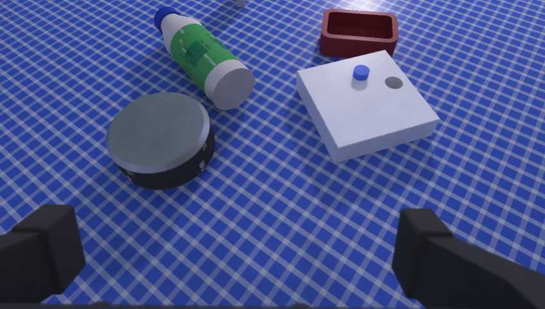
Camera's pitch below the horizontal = 56 degrees
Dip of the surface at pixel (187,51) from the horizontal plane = 42 degrees
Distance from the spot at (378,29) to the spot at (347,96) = 13 centimetres
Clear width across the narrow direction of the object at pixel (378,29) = 4 centimetres
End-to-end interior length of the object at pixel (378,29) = 7 centimetres
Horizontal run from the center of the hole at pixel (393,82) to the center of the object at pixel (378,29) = 9 centimetres
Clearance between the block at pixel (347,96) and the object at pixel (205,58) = 4 centimetres
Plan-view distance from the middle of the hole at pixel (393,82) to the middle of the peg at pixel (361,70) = 3 centimetres
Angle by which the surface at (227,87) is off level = 90 degrees
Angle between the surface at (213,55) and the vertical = 86 degrees
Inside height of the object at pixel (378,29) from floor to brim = 2 centimetres
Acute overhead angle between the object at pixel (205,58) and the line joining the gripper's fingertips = 53 degrees
